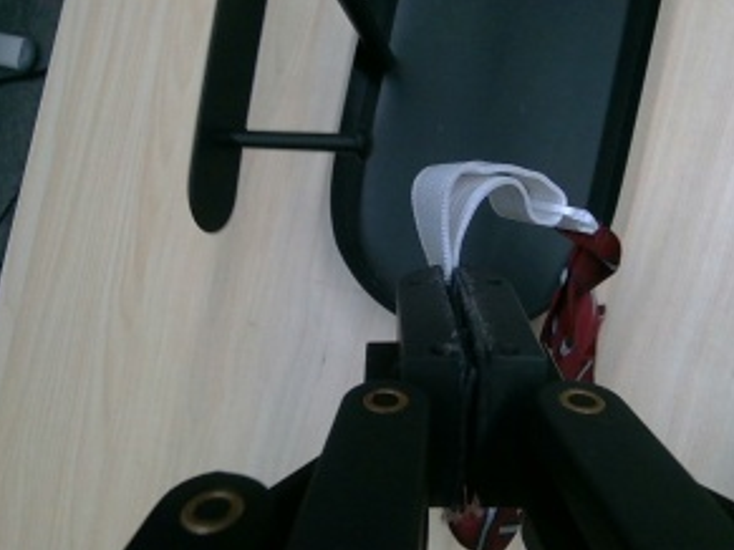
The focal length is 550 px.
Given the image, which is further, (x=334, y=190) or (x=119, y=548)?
(x=119, y=548)

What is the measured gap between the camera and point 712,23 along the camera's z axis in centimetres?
28.2

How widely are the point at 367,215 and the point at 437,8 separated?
12.9 centimetres

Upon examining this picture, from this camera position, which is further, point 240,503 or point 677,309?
point 677,309

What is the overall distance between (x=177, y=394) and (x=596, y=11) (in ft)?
1.140

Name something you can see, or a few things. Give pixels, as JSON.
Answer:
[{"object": "white strap", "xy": [472, 203]}]

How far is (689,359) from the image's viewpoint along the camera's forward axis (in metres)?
0.282

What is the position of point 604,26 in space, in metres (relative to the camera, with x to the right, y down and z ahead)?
(0.133, -0.139, 0.296)

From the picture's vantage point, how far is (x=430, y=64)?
32.2cm

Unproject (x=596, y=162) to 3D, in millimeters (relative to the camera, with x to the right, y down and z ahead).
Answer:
(128, -62, 295)

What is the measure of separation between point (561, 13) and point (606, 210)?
0.115m

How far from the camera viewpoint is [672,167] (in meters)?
0.287

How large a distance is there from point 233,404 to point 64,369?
13.3cm

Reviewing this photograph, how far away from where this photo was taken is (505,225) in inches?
12.13

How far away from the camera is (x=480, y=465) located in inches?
3.15

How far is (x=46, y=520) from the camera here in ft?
1.298

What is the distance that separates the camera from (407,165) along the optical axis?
0.324 m

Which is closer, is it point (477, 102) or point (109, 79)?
point (477, 102)
